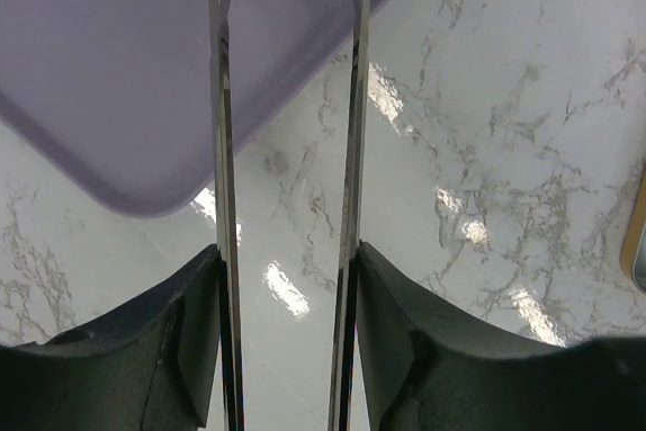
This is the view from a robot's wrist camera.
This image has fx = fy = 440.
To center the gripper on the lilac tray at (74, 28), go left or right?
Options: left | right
left
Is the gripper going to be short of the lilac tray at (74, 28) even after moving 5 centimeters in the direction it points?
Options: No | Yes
Yes
